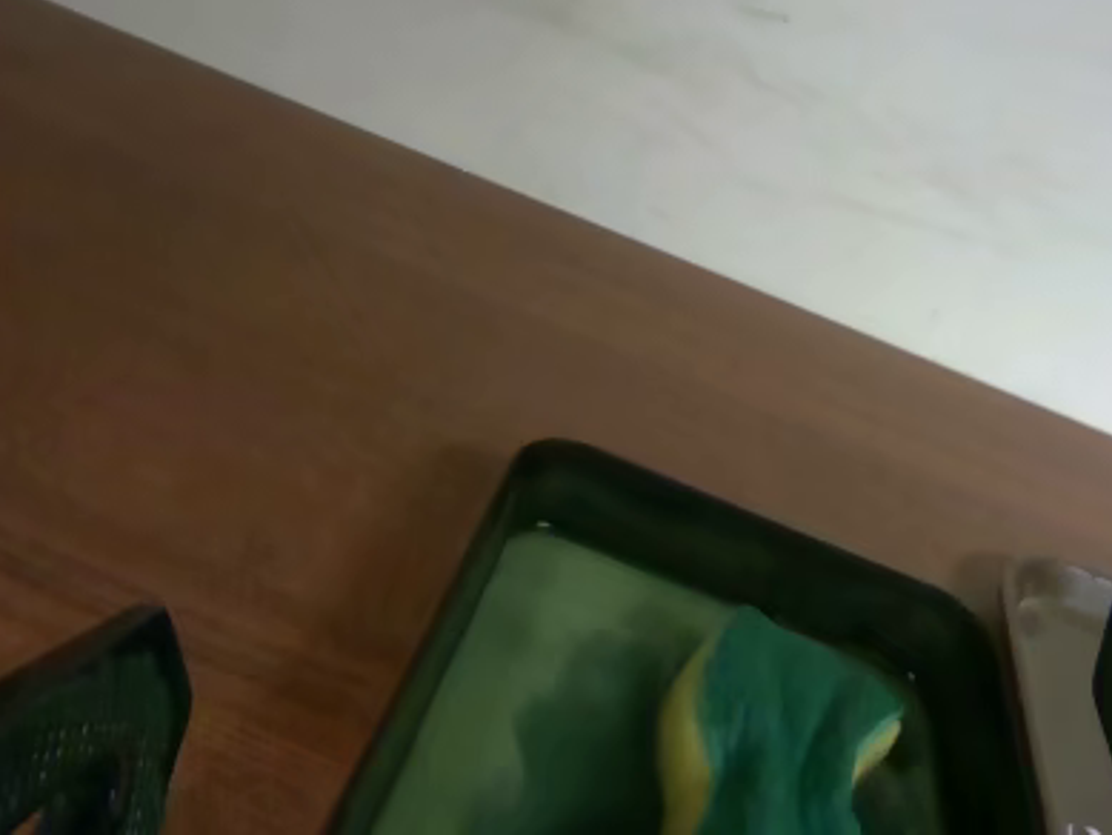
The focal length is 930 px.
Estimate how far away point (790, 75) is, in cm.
57.7
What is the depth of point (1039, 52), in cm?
54.5
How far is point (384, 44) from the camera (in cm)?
61.5
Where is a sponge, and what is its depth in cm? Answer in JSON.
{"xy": [776, 716], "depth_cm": 28.8}
